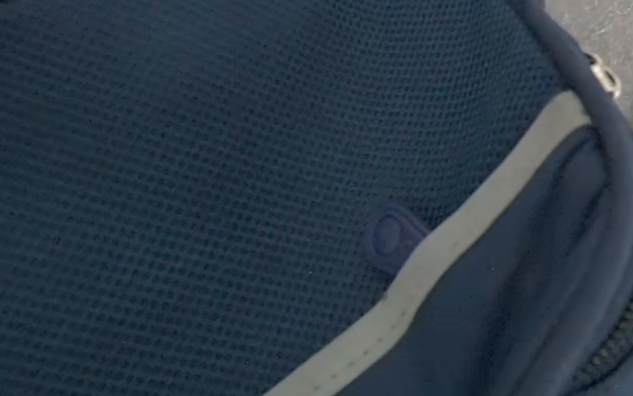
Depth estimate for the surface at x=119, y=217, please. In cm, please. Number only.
13.2

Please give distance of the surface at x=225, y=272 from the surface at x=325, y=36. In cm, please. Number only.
5.7

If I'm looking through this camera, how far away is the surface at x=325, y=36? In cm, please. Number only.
14.0

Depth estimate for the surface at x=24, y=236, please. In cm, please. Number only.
13.0

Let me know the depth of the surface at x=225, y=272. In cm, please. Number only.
13.4

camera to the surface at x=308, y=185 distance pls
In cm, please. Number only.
13.8

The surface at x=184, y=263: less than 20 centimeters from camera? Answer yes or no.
yes

